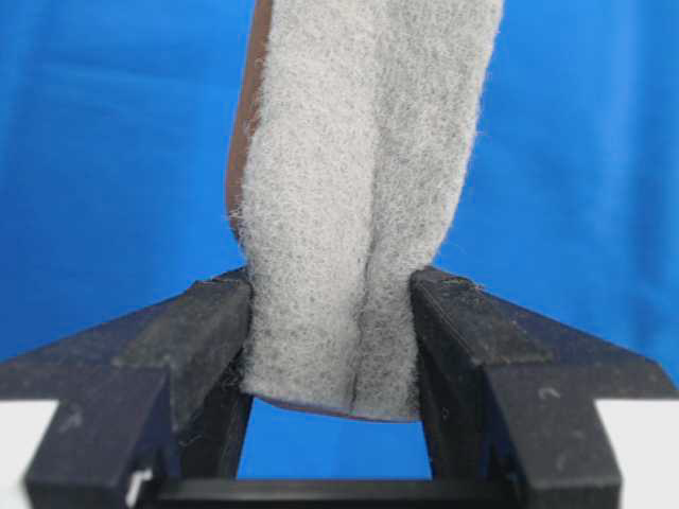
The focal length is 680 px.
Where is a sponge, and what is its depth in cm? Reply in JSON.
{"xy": [362, 140], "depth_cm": 12.4}
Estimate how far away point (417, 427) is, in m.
0.282
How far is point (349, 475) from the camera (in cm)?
27.8
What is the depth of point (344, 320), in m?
0.125
